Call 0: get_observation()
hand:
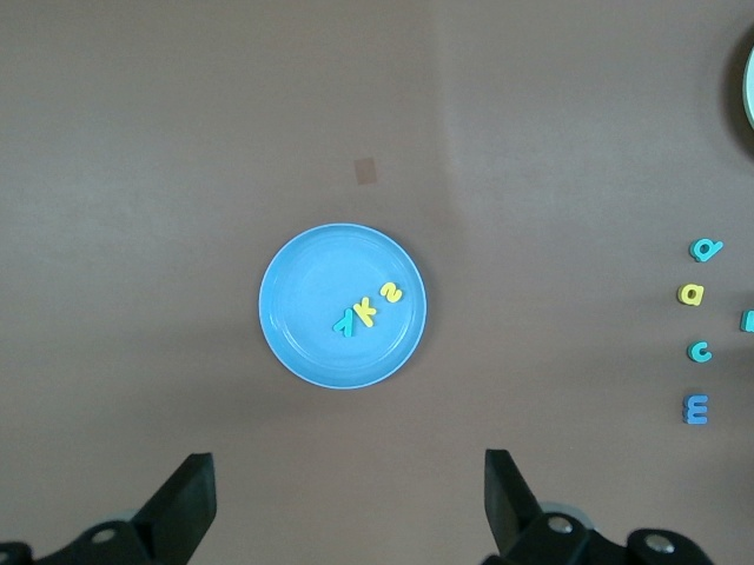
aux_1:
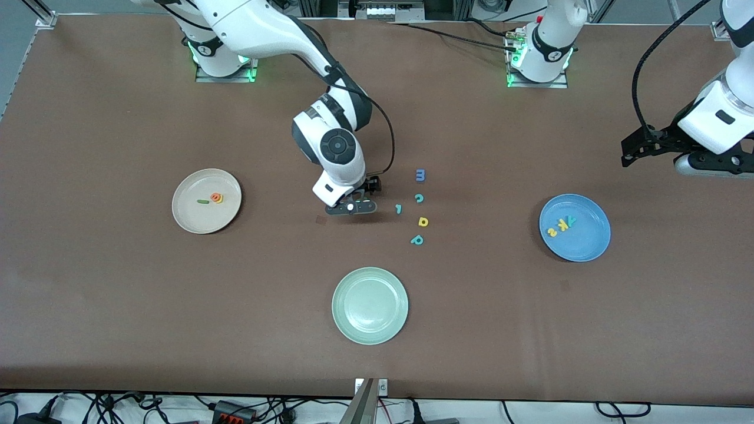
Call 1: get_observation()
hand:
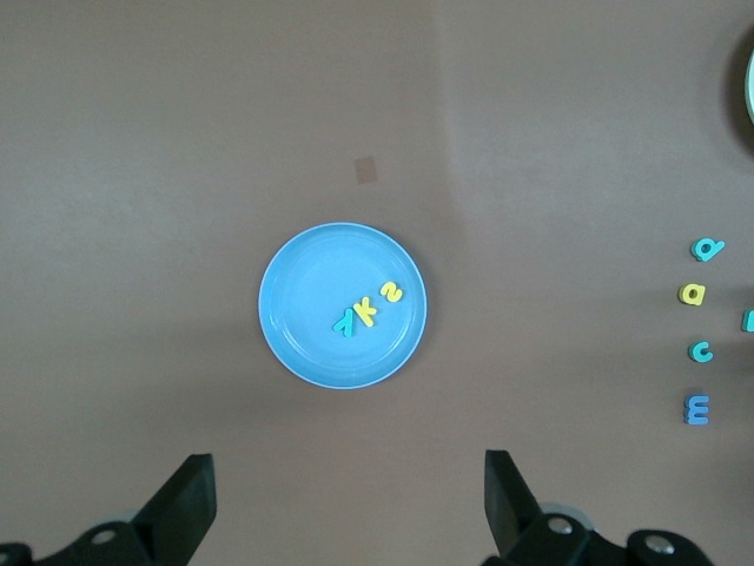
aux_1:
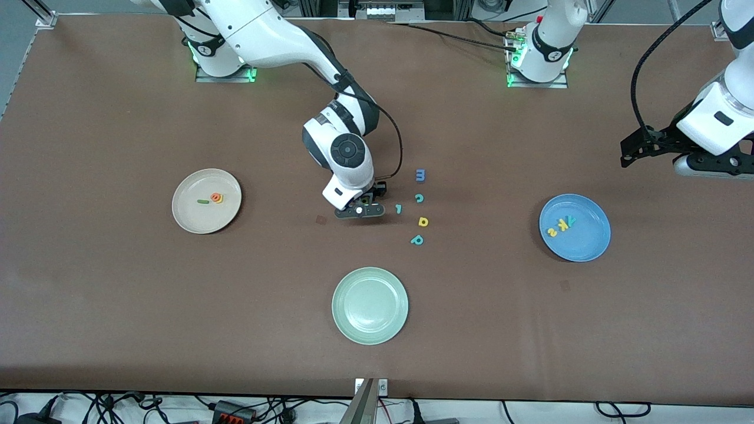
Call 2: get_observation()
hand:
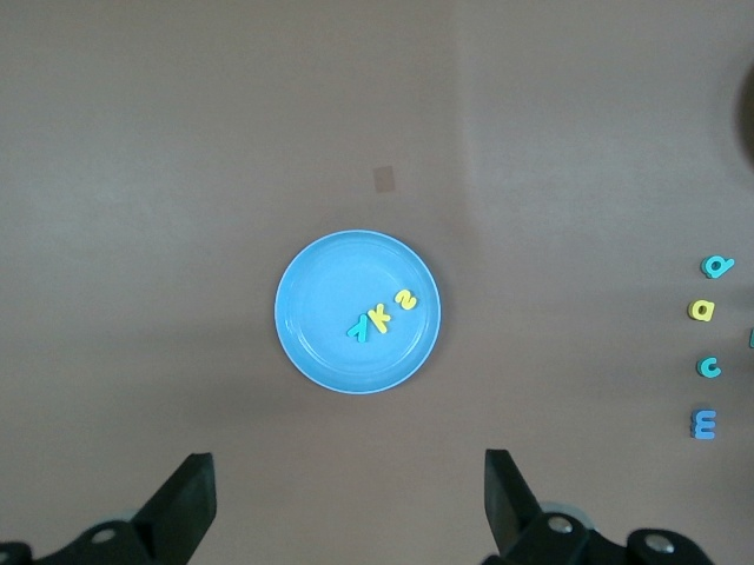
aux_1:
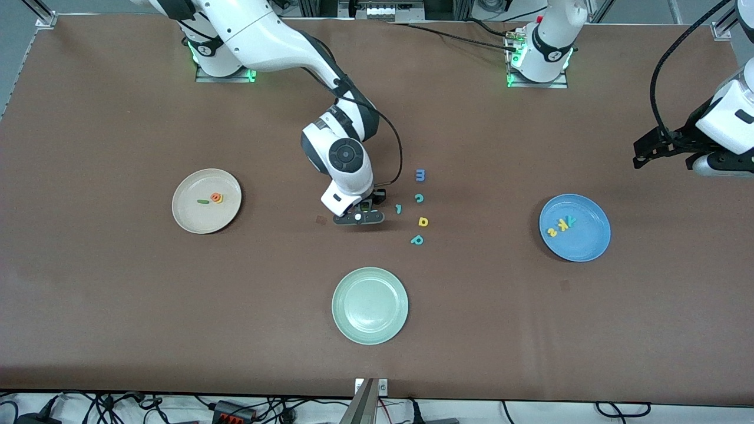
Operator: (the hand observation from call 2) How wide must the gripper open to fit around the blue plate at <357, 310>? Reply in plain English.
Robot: To fit around the blue plate at <357, 310>, the fingers should spread 19.9 cm.
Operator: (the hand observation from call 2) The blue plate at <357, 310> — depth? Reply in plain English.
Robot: The distance from the camera to the blue plate at <357, 310> is 56.2 cm.
